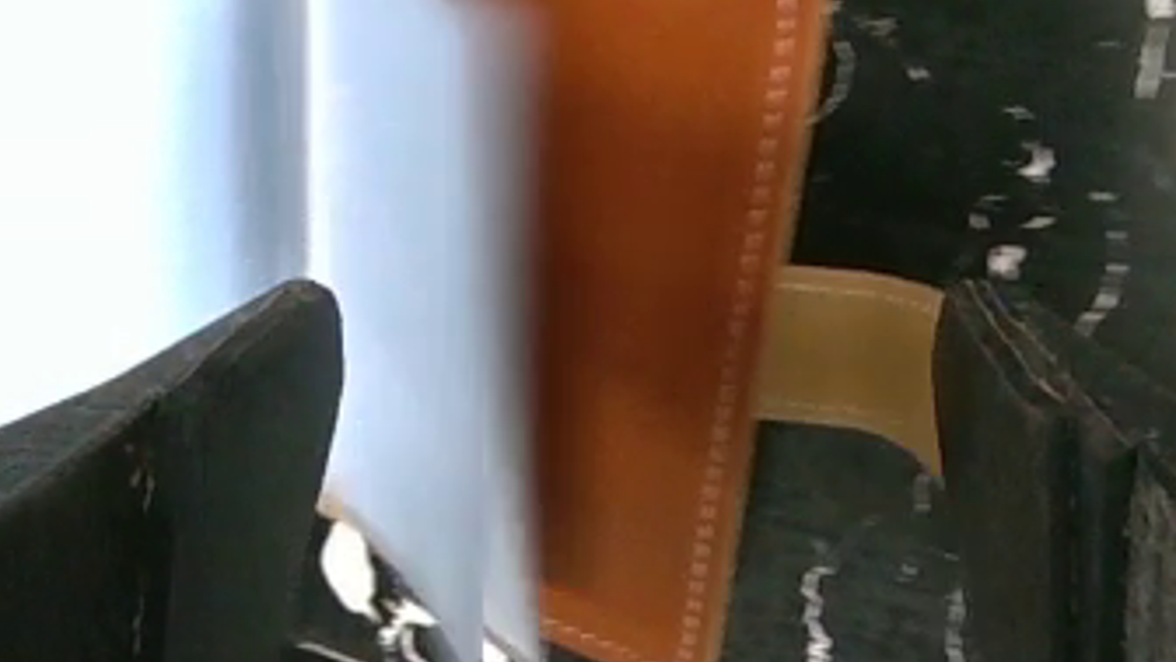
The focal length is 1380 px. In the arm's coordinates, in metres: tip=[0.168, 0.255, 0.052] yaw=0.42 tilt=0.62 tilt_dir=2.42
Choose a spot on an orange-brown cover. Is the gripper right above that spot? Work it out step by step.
Orange-brown cover: pixel (680, 26)
Going straight down, the gripper lands at: (692, 233)
Error right in the picture ≈ -0.002 m
Error up in the picture ≈ 0.026 m
Picture right, in the arm's axes = (cos(yaw), sin(yaw)) = (cos(0.42), sin(0.42)) = (0.913, 0.408)
Picture up, in the arm's axes = (-sin(yaw), cos(yaw)) = (-0.408, 0.913)
Move = error right × picture right + error up × picture up = -0.002 × (0.913, 0.408) + 0.026 × (-0.408, 0.913) = (-0.012, 0.023) m
Target = tip + move = (0.168, 0.255) + (-0.012, 0.023) = (0.156, 0.278) m
Length of the move = √((-0.012)² + 0.023²) = 0.026 m
Lined up (within 0.02 m)? 0.026 ≥ 0.02, so no
